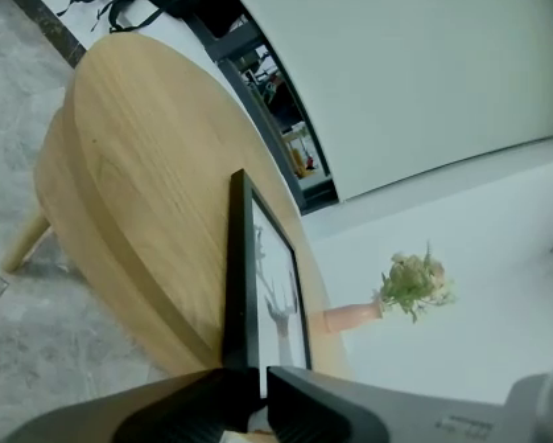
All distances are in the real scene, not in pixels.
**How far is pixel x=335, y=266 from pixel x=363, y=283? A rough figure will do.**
roughly 0.28 m

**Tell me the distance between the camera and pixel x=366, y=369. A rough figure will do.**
Roughly 1.23 m.

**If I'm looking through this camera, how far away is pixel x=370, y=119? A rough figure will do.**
That's 0.85 m.

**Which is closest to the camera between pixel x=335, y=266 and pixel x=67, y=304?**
Pixel x=67, y=304 sits closer.

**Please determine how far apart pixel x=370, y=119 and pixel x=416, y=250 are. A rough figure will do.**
~0.71 m

